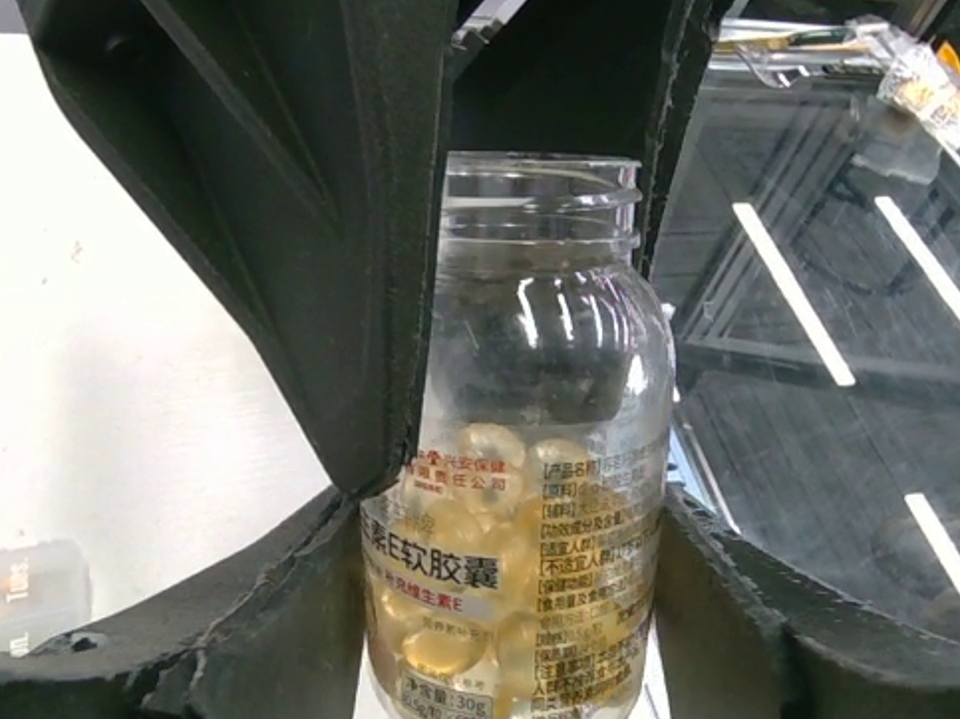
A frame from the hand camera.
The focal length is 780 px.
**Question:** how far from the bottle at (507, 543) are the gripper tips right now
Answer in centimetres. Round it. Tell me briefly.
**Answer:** Around 4 centimetres to the bottle.

